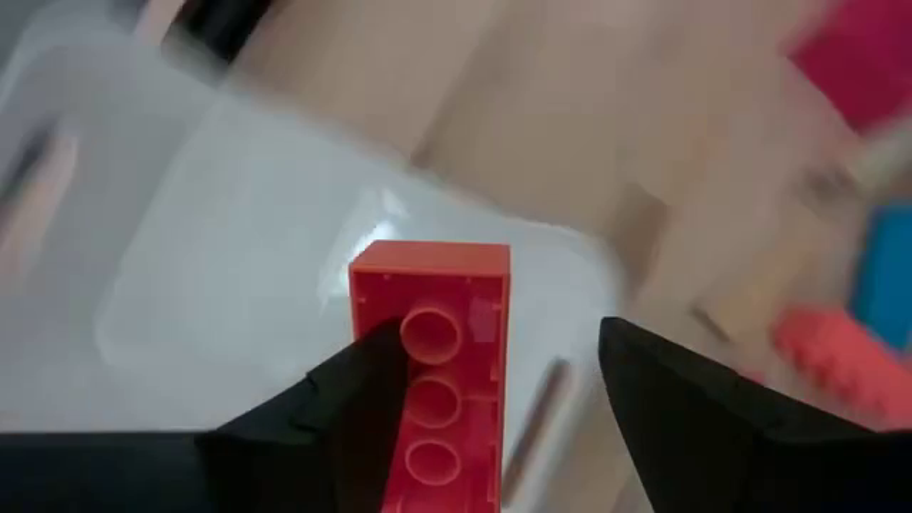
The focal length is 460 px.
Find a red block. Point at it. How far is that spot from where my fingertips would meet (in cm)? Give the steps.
Where the fingertips would meet: at (503, 341), depth ≈ 11.0 cm
Red block: at (828, 344), depth ≈ 21.7 cm
Forward = object depth − fingertip depth = 21.7 − 11.0 = 10.7 cm
Right of the fingertips ≈ 16.5 cm
Down from the fingertips ≈ 2.1 cm
Total distance = √(forward² + right² + down²) = √(10.7² + 16.5² + 2.1²) = 19.8 cm
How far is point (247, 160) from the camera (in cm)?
21.7
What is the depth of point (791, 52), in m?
0.243
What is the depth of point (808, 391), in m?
0.242
